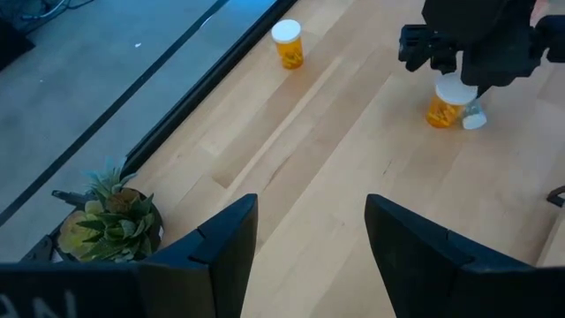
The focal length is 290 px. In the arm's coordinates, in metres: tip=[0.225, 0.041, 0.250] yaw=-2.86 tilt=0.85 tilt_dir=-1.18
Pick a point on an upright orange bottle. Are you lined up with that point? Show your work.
Upright orange bottle: at (444, 104)
Going straight down, the gripper lands at: (320, 282)
Offset right in the picture ≈ 0.168 m
Offset up in the picture ≈ 0.200 m
Picture right, in the arm's axes = (cos(yaw), sin(yaw)) = (cos(-2.86), sin(-2.86)) = (-0.961, -0.278)
Picture up, in the arm's axes = (-sin(yaw), cos(yaw)) = (0.278, -0.961)
Move = offset right × picture right + offset up × picture up = 0.168 × (-0.961, -0.278) + 0.200 × (0.278, -0.961) = (-0.106, -0.239) m
Goal = tip + move = (0.225, 0.041) + (-0.106, -0.239) = (0.119, -0.198) m
Distance to move = √((-0.106)² + (-0.239)²) = 0.261 m
Lined up (within 0.02 m)? 0.261 ≥ 0.02, so no
